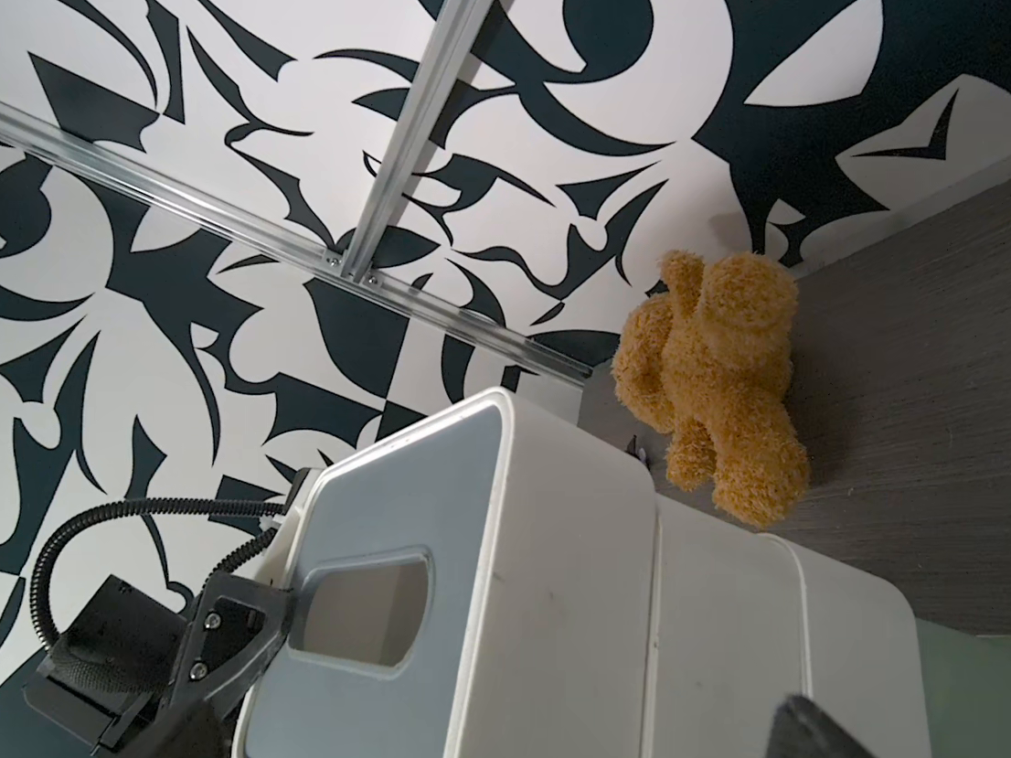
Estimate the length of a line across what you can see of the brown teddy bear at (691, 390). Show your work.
Real size ≈ 18.0 cm
Endpoints: (618, 396), (789, 384)
Apparent size = √((789 - 618)² + (396 - 384)²) = 171 px
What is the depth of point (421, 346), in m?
0.950
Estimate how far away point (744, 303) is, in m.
0.462
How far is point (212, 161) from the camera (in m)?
0.765
